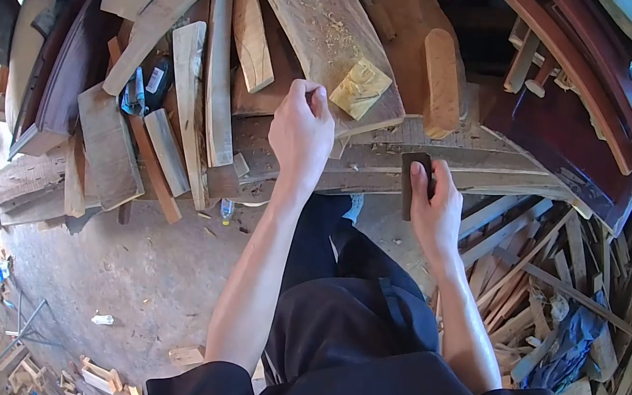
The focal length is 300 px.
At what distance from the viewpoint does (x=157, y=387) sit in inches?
10.43

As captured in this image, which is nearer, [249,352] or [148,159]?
[249,352]

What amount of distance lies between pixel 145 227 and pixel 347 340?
1.480 metres

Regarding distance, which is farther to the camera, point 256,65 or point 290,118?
point 256,65

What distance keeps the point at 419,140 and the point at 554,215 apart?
1.494 metres

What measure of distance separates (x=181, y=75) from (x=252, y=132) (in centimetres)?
18.6

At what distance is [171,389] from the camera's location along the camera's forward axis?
261 millimetres

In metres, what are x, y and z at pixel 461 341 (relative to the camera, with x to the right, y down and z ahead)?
(0.208, 0.203, 0.355)

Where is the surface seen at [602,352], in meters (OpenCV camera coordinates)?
(1.656, 0.820, 0.925)

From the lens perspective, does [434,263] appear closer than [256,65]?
Yes

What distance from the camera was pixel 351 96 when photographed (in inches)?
16.69

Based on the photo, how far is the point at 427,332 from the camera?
0.454 metres

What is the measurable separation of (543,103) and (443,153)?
0.270m

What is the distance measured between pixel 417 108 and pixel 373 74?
0.117 m

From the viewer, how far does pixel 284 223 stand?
0.357m

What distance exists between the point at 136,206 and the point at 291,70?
1397mm

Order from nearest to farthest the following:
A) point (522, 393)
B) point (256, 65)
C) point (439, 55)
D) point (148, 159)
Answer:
point (522, 393), point (439, 55), point (256, 65), point (148, 159)

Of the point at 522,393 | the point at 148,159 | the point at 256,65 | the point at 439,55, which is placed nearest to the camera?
the point at 522,393

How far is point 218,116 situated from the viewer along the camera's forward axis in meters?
0.504

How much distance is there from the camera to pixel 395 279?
1.826 feet

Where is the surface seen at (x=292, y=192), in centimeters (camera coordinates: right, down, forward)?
(-2.8, -0.6, 35.2)

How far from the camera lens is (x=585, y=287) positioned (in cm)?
113.9

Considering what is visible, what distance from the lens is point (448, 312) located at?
14.77 inches
